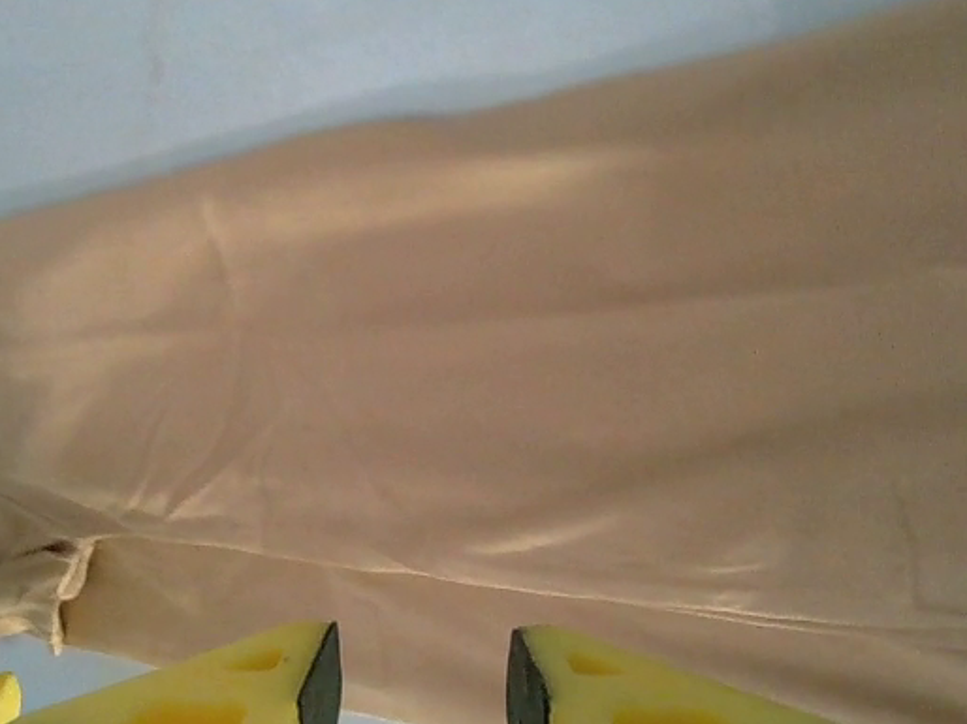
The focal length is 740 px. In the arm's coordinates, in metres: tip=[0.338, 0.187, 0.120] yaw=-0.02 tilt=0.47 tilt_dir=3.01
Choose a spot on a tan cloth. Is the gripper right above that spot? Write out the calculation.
Tan cloth: pixel (531, 414)
Where the gripper would land: (617, 380)
Gap right in the image ≈ -0.021 m
Gap up in the image ≈ -0.014 m
Image right, in the arm's axes = (cos(yaw), sin(yaw)) = (cos(-0.02), sin(-0.02)) = (1.000, -0.020)
Image up, in the arm's axes = (-sin(yaw), cos(yaw)) = (0.020, 1.000)
Move = gap right · image right + gap up · image up = -0.021 · (1.000, -0.020) + (-0.014) · (0.020, 1.000) = (-0.021, -0.014) m
New position = tip + move = (0.338, 0.187) + (-0.021, -0.014) = (0.317, 0.173) m
Length of the move = √((-0.021)² + (-0.014)²) = 0.025 m
Lined up (within 0.02 m)? 0.025 ≥ 0.02, so no
